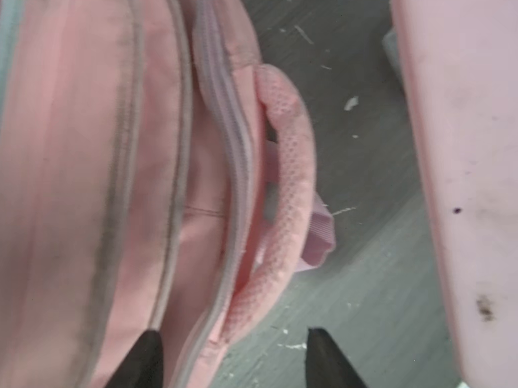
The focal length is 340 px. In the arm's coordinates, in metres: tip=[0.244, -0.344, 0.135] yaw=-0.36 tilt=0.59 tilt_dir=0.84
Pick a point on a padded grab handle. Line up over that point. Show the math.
Padded grab handle: at (290, 163)
Going straight down, the gripper lands at: (180, 264)
Offset right in the image ≈ 0.044 m
Offset up in the image ≈ 0.055 m
Image right, in the arm's axes = (cos(yaw), sin(yaw)) = (cos(-0.36), sin(-0.36)) = (0.936, -0.352)
Image up, in the arm's axes = (-sin(yaw), cos(yaw)) = (0.352, 0.936)
Move = offset right × image right + offset up × image up = 0.044 × (0.936, -0.352) + 0.055 × (0.352, 0.936) = (0.061, 0.036) m
New position = tip + move = (0.244, -0.344) + (0.061, 0.036) = (0.305, -0.308) m
Length of the move = √(0.061² + 0.036²) = 0.071 m
Lined up to begin with (within 0.02 m)? 0.071 ≥ 0.02, so no
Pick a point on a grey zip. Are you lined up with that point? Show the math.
Grey zip: at (222, 81)
Going straight down, the gripper lands at: (180, 264)
Offset right in the image ≈ 0.010 m
Offset up in the image ≈ 0.089 m
Image right, in the arm's axes = (cos(yaw), sin(yaw)) = (cos(-0.36), sin(-0.36)) = (0.936, -0.352)
Image up, in the arm's axes = (-sin(yaw), cos(yaw)) = (0.352, 0.936)
Move = offset right × image right + offset up × image up = 0.010 × (0.936, -0.352) + 0.089 × (0.352, 0.936) = (0.041, 0.080) m
New position = tip + move = (0.244, -0.344) + (0.041, 0.080) = (0.285, -0.264) m
Length of the move = √(0.041² + 0.080²) = 0.090 m
Lined up (within 0.02 m)? 0.090 ≥ 0.02, so no
